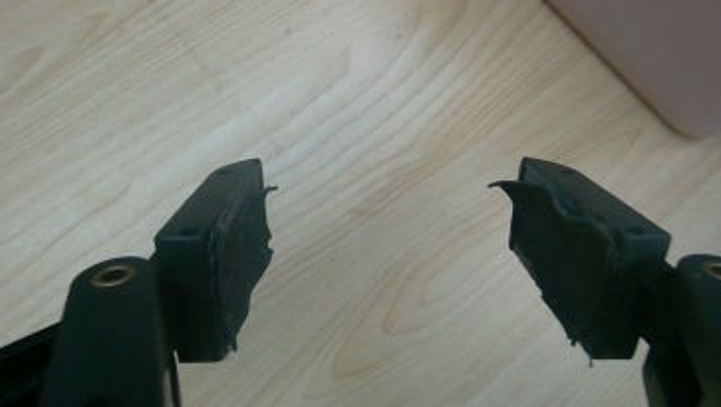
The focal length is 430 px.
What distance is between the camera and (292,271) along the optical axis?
7.99 inches

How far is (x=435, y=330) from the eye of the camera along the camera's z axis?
7.87 inches

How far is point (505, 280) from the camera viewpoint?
207mm

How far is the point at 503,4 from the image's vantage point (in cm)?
24.8

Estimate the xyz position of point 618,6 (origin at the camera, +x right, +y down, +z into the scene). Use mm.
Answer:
(128, -98, 212)

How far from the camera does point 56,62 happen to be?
223 mm

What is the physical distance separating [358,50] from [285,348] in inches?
6.20

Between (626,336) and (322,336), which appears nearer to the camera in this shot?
(626,336)

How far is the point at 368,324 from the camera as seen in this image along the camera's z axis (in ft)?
0.652

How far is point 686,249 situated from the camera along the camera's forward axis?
217mm

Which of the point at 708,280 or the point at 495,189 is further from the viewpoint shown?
the point at 495,189

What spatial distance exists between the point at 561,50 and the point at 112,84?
0.244 meters

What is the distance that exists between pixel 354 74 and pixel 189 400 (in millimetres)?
176

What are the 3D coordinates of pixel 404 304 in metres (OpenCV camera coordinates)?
(0.020, 0.047, 0.202)

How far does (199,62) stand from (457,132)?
14.1cm

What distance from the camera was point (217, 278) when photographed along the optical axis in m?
0.078

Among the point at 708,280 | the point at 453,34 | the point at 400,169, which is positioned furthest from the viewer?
the point at 453,34

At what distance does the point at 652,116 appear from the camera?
0.235 meters

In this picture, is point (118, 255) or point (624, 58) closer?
point (118, 255)

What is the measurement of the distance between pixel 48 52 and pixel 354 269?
0.196 meters

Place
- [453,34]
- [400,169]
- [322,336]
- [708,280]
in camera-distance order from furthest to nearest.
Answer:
[453,34] > [400,169] > [322,336] > [708,280]

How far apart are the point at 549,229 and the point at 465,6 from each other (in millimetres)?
196

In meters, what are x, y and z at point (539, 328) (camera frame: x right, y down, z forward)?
(0.084, 0.059, 0.203)
